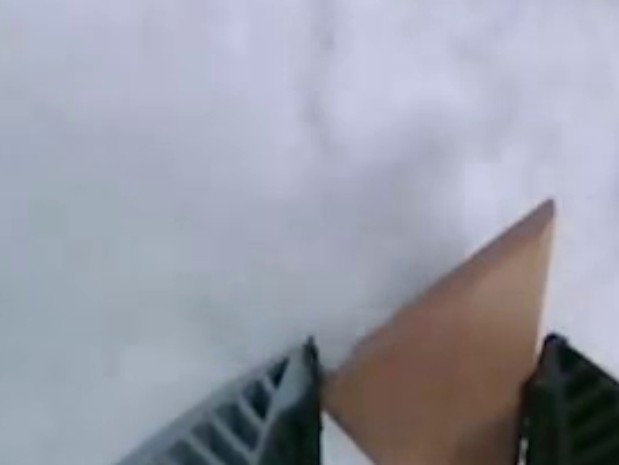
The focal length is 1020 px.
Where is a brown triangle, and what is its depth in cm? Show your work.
Location: (429, 391)
Edges: (338, 372), (519, 399)
Apparent size = sqrt((519 - 338)^2 + (399 - 372)^2) = 183 px
Actual size ≈ 2.2 cm
Distance from the camera = focal length * actual size / apparent size = 1020 * 2.2 / 183 = 12.3 cm
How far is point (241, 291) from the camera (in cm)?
13.2
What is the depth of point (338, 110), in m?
0.125
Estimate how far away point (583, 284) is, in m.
0.132
